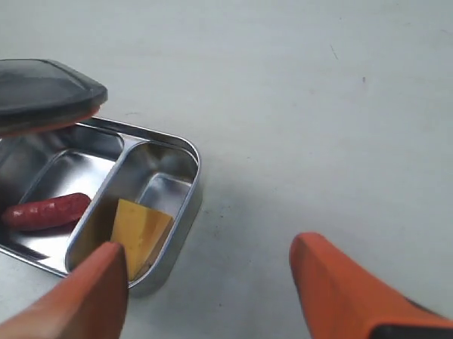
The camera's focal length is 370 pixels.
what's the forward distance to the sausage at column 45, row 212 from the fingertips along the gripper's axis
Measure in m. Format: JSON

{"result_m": 0.227}

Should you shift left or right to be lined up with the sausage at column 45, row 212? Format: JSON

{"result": "left"}

